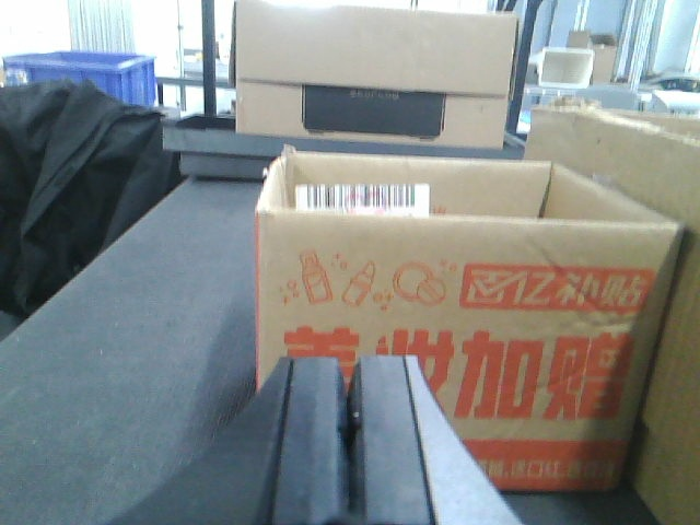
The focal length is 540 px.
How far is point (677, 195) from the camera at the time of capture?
26.1 cm

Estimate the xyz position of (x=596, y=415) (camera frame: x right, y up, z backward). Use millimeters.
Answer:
(133, -91, -282)

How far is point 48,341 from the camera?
1.393 feet

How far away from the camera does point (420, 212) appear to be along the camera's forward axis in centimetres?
38.2

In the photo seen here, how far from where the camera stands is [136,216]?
0.948m

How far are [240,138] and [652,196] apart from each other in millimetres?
684

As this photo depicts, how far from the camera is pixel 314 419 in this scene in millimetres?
85

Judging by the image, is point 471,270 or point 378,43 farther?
point 378,43

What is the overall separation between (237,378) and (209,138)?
0.566m

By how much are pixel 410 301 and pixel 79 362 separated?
0.271 m

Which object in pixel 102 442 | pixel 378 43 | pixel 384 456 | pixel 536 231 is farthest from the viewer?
pixel 378 43

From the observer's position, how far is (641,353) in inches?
10.68

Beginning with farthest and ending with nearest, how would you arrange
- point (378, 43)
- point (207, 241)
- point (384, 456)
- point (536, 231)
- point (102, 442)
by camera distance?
point (378, 43) → point (207, 241) → point (102, 442) → point (536, 231) → point (384, 456)

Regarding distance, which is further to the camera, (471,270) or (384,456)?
(471,270)

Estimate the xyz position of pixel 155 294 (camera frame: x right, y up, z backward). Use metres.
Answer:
(-0.171, -0.052, -0.508)

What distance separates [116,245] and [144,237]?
0.036 metres

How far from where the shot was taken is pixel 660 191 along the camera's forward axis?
0.897 ft

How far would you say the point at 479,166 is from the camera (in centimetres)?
38.2

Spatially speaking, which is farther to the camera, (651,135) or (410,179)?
(410,179)

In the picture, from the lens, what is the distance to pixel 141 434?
326 millimetres

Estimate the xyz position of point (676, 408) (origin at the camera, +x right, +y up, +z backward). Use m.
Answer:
(0.163, -0.082, -0.264)

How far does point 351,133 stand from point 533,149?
504 mm

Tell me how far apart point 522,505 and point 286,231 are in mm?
196
